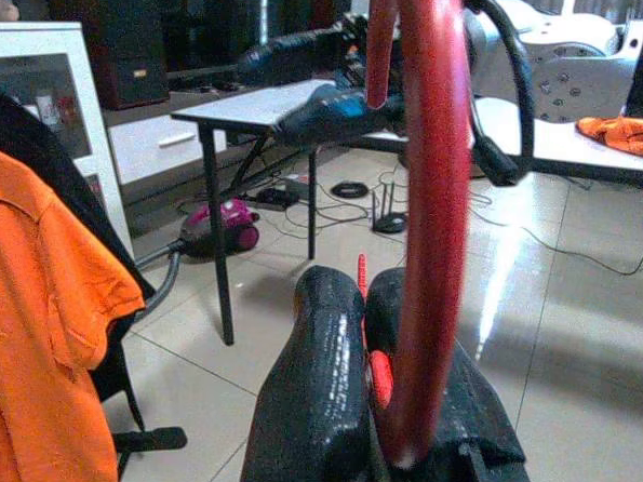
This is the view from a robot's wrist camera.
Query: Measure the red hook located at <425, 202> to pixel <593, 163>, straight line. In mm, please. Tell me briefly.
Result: approx 788 mm
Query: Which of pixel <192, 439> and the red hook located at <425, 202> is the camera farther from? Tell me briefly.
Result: Probably pixel <192, 439>.
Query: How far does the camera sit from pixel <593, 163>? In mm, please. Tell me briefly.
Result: Estimated at 700 mm.
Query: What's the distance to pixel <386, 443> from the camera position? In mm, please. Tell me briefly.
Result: That's 60 mm.
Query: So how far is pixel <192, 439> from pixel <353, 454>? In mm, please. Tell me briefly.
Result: It's about 1026 mm.
